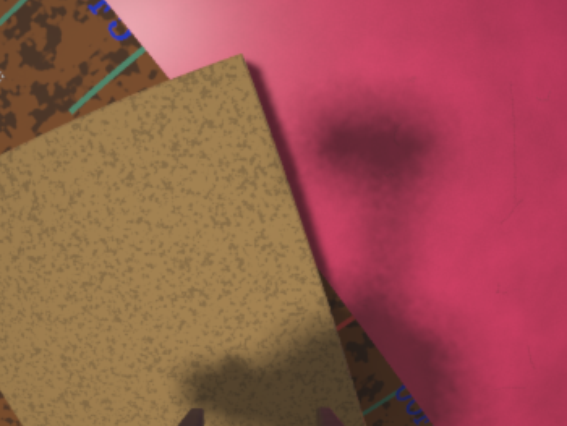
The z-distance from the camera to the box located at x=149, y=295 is 17.7 cm.
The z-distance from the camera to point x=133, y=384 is 18.6 cm.
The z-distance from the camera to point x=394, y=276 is 21.9 cm.
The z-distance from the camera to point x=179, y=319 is 18.1 cm.
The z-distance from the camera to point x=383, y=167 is 20.7 cm.
